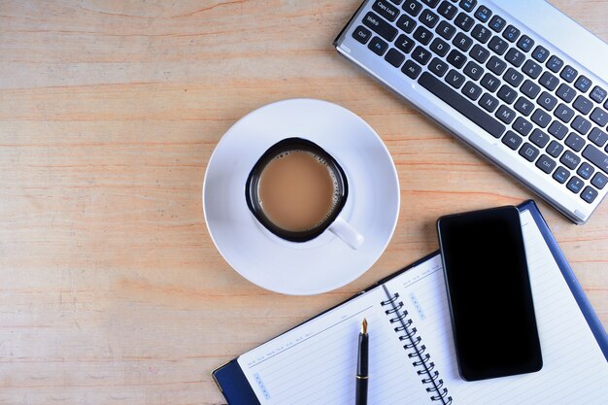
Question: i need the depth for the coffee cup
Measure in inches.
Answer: The estimated depth of the coffee cup from the camera is 28.7 inches.

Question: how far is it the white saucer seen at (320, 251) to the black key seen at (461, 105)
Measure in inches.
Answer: A string stretched from the white saucer seen at (320, 251) to the black key seen at (461, 105) would measure 6.9 inches.

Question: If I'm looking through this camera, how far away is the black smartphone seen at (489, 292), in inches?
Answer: Measured from the camera, the black smartphone seen at (489, 292) is 29.1 inches away.

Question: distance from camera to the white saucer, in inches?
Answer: From the lens, the white saucer is about 28.7 inches away.

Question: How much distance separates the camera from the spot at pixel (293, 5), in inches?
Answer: From where the picture was taken, the spot at pixel (293, 5) is about 29.6 inches away.

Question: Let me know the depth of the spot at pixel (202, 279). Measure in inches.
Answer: The estimated depth of the spot at pixel (202, 279) from the camera is 29.5 inches.

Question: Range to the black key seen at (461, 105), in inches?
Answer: Looking through the camera, the black key seen at (461, 105) is about 28.6 inches away.

